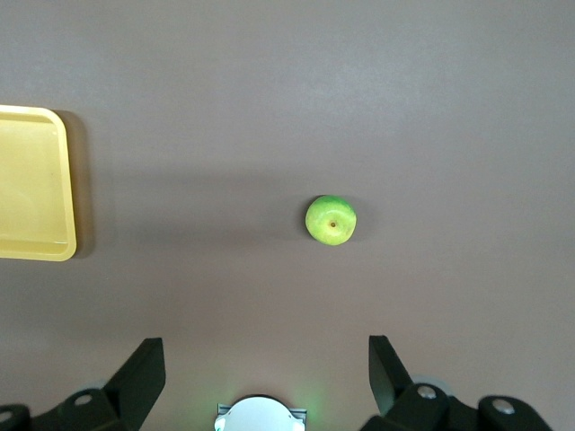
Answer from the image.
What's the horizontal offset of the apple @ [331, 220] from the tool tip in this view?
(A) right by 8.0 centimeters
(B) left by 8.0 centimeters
A

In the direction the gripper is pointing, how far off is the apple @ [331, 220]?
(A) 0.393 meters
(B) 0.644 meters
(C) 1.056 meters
A

